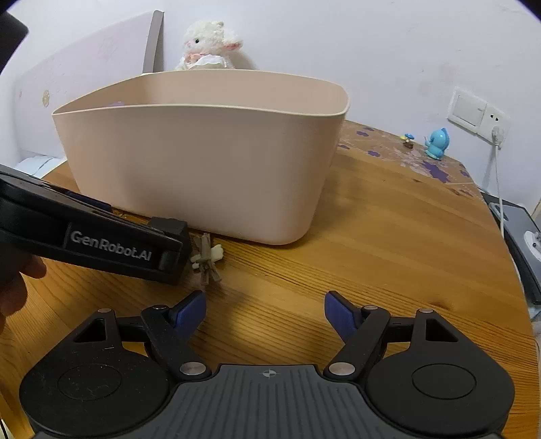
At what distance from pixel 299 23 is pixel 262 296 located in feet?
1.92

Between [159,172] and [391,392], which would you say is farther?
[159,172]

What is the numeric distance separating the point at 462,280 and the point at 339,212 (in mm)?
157

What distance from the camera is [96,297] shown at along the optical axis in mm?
164

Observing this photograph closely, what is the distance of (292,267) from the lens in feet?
0.67

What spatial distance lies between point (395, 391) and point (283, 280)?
15.0 cm

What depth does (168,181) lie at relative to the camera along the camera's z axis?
0.586ft

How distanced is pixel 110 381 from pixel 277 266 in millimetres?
165

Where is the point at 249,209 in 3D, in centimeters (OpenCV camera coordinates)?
(-1.3, -2.0, 18.2)

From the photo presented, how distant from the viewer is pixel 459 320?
0.17 metres

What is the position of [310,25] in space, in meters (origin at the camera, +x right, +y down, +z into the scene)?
(0.095, -0.477, 0.413)

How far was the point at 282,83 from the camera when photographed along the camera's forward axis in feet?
0.92

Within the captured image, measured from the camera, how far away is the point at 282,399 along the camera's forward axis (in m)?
0.05

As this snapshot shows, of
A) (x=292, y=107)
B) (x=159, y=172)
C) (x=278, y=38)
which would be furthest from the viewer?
(x=278, y=38)

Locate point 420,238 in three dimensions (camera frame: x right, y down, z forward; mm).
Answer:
(168, 1, 244)

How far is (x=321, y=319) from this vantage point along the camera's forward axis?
0.560ft

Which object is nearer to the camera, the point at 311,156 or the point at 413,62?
the point at 311,156

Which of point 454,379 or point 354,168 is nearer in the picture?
point 454,379

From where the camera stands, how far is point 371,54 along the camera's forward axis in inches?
16.24

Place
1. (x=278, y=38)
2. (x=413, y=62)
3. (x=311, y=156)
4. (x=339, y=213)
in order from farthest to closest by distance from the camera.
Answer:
(x=278, y=38)
(x=413, y=62)
(x=339, y=213)
(x=311, y=156)

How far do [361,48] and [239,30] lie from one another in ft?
0.97

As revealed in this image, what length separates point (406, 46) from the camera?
36.5cm

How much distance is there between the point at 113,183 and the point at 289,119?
172 mm
